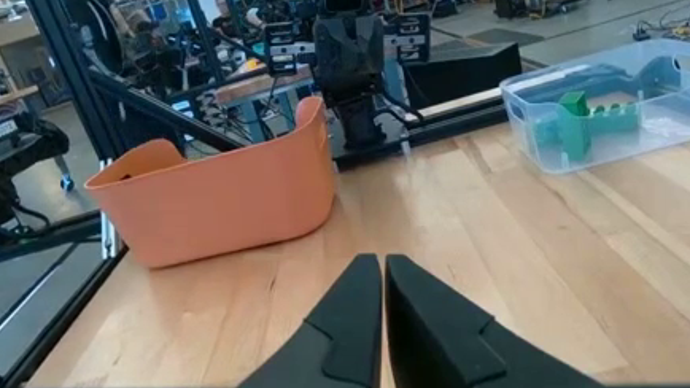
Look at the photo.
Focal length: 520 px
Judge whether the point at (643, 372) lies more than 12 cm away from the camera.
yes
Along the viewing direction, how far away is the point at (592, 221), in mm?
437 mm
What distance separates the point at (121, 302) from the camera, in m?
0.542 m
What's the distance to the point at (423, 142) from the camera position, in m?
0.733 m
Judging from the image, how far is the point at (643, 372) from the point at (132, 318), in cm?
43.6 cm
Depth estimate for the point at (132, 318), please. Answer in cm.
50.6 cm
